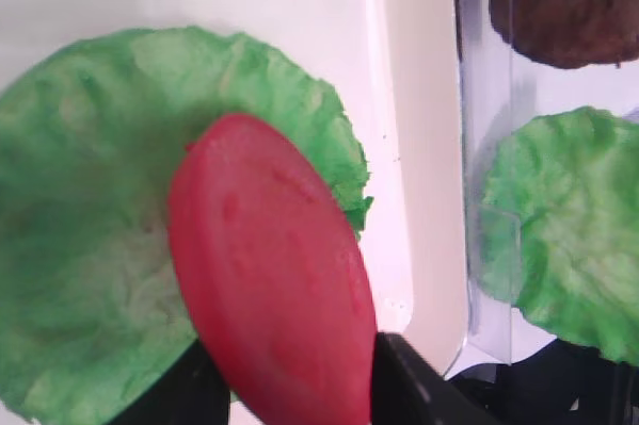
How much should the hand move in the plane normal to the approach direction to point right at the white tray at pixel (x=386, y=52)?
3.1 cm right, 6.2 cm up
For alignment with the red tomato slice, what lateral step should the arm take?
0.7 cm left
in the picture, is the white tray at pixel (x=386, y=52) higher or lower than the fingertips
higher
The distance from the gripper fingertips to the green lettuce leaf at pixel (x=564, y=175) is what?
15.5 cm
